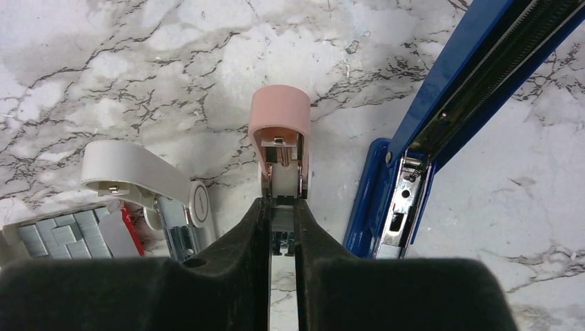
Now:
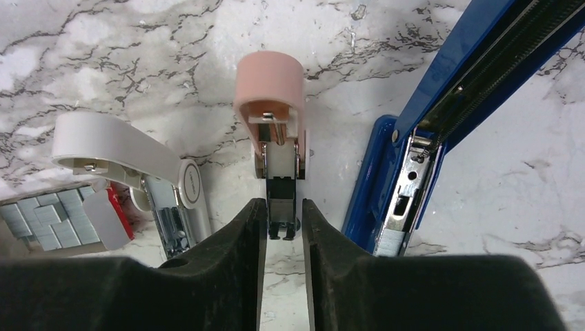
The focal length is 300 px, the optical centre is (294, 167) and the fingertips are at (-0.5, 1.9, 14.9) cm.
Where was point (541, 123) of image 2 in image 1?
[523, 143]
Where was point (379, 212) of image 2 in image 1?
[375, 229]
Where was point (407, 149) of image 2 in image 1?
[399, 170]
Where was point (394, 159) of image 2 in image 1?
[389, 179]
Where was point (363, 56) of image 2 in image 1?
[358, 86]
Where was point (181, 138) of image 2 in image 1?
[190, 161]
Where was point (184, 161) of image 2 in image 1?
[194, 182]
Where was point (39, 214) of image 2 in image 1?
[56, 234]
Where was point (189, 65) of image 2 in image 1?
[199, 95]
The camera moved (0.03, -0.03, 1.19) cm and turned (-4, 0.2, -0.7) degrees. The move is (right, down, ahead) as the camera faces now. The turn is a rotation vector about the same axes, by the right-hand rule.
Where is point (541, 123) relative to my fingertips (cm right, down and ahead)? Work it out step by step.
In image 1: (523, 143)
Lens distortion: small
Without the rotation = (523, 143) rotated by (4, -0.2, 0.7) degrees = (524, 125)
Parallax in x = 524 - 541 = -17 px
Pixels from centre = 524 - 294 = 230 px
Depth = (focal length * move right - pixels from centre * move ahead) / parallax = (300 * 0.03 - 230 * 1.19) / (-17) = (9 - 273.7) / (-17) = -264.7 / (-17) = 15.6 cm
Right of the camera: about 13.0 cm
Down from the camera: about -2.3 cm
From the fingertips = (right, down, depth) - fingertips = (13.0, -2.3, 15.6) - (-0.5, 1.9, 14.9) = (13.5, -4.2, 0.7) cm
Would closing now pinch that exact spot? no
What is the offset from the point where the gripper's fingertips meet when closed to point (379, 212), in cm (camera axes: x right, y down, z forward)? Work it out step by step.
In image 1: (375, 229)
Lens distortion: small
Without the rotation = (375, 229) rotated by (4, -0.2, 0.7) degrees = (372, 208)
Parallax in x = 372 - 379 = -7 px, too small to triangulate
Depth: about 14.4 cm
Right of the camera = (x - centre x) * depth / focal length = (379 - 294) * 14.4 / 300 = 4.1 cm
Down from the camera = (y - centre y) * depth / focal length = (212 - 167) * 14.4 / 300 = 2.2 cm
From the fingertips = (right, down, depth) - fingertips = (4.1, 2.2, 14.4) - (-0.5, 1.9, 14.9) = (4.6, 0.3, -0.5) cm
Would closing now pinch that exact spot? maybe
